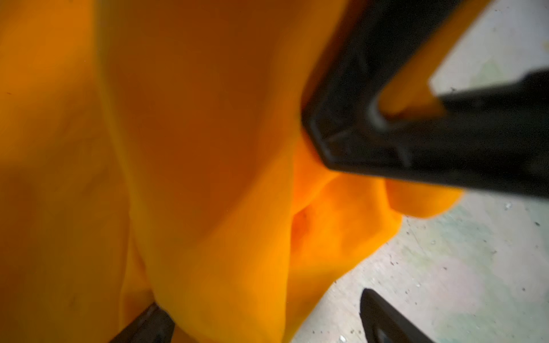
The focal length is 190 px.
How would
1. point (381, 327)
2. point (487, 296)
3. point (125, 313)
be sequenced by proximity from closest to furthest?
point (381, 327), point (125, 313), point (487, 296)

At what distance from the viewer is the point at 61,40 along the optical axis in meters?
0.105

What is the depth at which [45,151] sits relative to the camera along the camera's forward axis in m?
0.102

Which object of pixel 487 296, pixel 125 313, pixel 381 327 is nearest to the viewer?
pixel 381 327

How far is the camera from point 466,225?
0.131m

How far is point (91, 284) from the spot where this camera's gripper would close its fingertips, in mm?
91

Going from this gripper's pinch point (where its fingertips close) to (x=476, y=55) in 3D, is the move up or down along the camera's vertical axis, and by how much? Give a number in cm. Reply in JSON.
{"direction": "up", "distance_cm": 14.1}

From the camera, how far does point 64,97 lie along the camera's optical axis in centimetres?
10.3

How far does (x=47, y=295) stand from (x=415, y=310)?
0.209m

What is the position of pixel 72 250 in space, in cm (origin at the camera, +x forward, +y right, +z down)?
(10.1, -10.3, 3.2)

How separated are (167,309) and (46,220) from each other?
89 millimetres

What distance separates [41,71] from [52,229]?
79 millimetres

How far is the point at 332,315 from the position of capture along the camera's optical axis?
4.62 inches

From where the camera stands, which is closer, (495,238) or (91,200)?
(91,200)

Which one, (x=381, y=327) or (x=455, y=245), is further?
(x=455, y=245)

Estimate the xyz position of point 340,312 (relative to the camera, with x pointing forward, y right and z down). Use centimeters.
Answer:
(11.8, 4.5, 7.3)

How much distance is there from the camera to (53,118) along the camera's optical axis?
0.102 m

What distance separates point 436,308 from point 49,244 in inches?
9.05

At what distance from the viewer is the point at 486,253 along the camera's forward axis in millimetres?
130

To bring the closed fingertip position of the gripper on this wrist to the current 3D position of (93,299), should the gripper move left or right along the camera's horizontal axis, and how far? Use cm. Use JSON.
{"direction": "left", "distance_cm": 9.0}

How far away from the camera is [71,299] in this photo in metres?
0.097

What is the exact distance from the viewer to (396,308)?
0.121 m

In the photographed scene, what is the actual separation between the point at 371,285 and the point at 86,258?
6.46 inches

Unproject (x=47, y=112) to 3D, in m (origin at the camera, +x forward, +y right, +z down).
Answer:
(0.102, -0.116, -0.036)

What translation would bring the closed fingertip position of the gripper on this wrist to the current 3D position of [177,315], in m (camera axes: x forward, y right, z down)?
(-0.022, -0.033, -0.005)

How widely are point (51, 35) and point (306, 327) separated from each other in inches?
8.28

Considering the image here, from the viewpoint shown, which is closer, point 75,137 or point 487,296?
point 75,137
